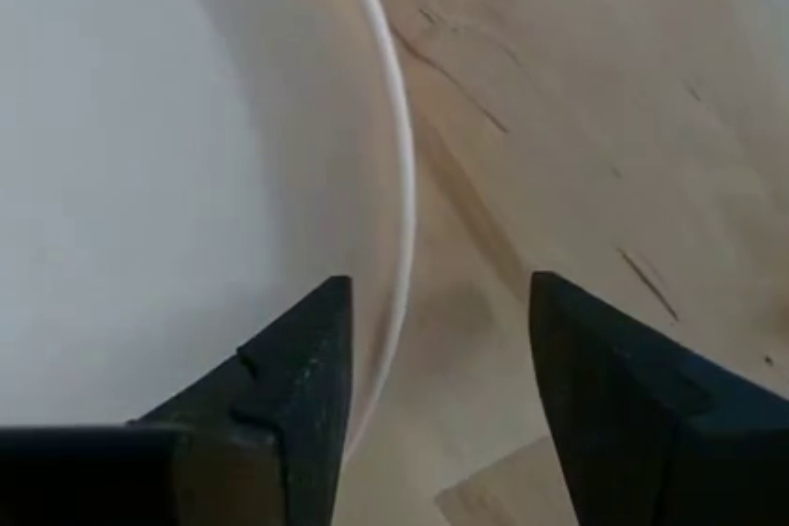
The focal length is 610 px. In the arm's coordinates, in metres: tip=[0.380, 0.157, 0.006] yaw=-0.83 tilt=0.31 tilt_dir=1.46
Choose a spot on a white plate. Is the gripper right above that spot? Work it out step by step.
White plate: at (94, 160)
Spot straight below the gripper: (453, 282)
Offset right in the image ~ -0.076 m
Offset up in the image ~ 0.024 m
Image right, in the arm's axes = (cos(yaw), sin(yaw)) = (cos(-0.83), sin(-0.83)) = (0.675, -0.738)
Image up, in the arm's axes = (-sin(yaw), cos(yaw)) = (0.738, 0.675)
Move = offset right * image right + offset up * image up = -0.076 * (0.675, -0.738) + 0.024 * (0.738, 0.675) = (-0.034, 0.072) m
Goal = tip + move = (0.380, 0.157) + (-0.034, 0.072) = (0.346, 0.229) m
Distance to move = sqrt((-0.034)**2 + 0.072**2) = 0.080 m
Lined up (within 0.02 m)? 0.080 >= 0.02, so no
